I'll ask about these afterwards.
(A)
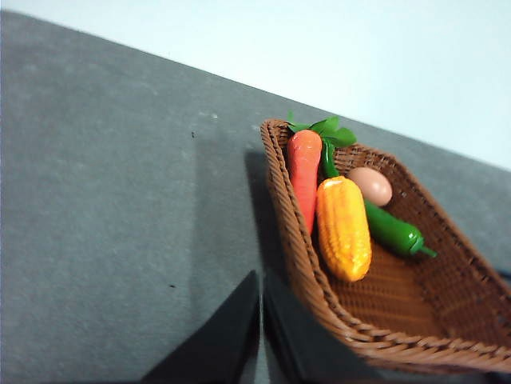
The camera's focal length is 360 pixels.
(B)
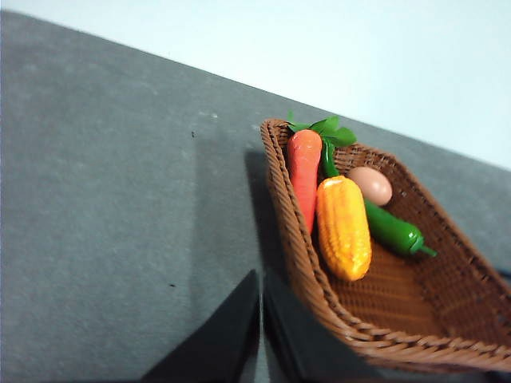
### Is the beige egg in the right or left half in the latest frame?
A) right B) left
A

